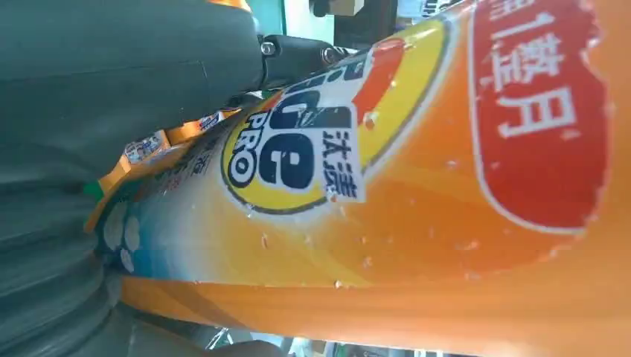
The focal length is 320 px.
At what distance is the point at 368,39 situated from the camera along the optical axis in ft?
5.896

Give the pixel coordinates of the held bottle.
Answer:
(417, 193)

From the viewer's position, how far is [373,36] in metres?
1.778

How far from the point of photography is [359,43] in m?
1.828
